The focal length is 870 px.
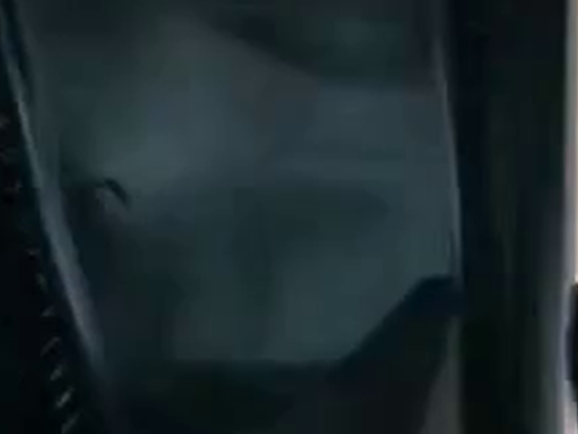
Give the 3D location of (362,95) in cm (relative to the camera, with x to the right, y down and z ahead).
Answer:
(1.6, -2.6, 18.3)

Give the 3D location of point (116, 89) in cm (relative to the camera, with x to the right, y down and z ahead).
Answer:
(-3.5, -2.7, 18.7)

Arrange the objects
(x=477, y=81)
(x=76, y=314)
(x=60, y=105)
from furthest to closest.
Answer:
(x=76, y=314) > (x=60, y=105) > (x=477, y=81)

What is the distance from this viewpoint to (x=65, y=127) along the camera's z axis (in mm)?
193

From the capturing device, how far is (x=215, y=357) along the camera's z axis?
21.7 centimetres

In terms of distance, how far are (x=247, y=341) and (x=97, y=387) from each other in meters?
0.037

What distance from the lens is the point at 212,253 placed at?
0.671 feet

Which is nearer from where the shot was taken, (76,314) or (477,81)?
(477,81)

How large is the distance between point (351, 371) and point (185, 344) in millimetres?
140

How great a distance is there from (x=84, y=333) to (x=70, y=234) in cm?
2.5

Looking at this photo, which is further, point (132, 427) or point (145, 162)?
point (132, 427)

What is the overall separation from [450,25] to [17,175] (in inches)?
3.79

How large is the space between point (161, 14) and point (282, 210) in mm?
50

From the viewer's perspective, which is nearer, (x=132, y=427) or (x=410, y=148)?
(x=410, y=148)

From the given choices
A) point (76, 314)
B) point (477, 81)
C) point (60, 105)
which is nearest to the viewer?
point (477, 81)

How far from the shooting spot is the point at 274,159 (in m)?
0.193

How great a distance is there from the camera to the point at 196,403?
22.1 cm

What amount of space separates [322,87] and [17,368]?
0.087 metres

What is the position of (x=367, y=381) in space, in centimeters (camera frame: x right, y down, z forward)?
(0.7, 1.4, 7.6)

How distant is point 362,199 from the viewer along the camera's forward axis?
0.195 meters

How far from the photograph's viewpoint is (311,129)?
189 millimetres

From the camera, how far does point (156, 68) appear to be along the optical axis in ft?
0.605

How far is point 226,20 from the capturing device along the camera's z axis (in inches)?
7.02
